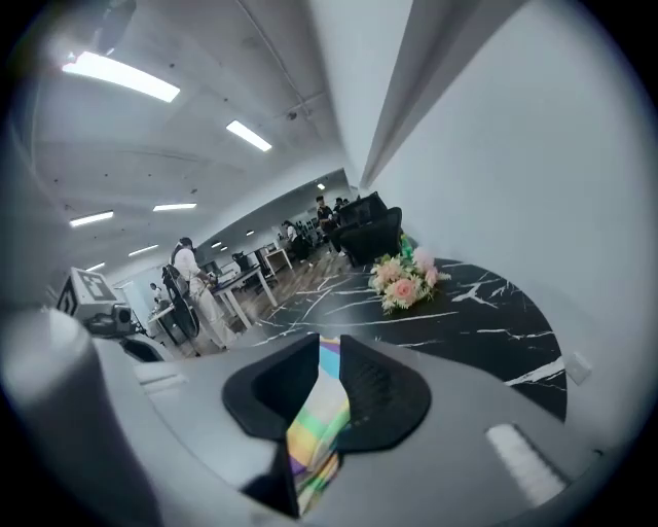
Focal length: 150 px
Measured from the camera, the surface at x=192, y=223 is 4.2 m away.
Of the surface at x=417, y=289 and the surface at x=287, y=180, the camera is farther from the surface at x=287, y=180.
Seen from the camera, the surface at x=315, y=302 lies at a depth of 0.5 m.
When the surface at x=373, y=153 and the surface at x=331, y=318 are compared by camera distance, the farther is the surface at x=373, y=153.
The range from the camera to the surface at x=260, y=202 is 4.1 m.
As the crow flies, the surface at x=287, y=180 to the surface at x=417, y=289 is 4.4 m.
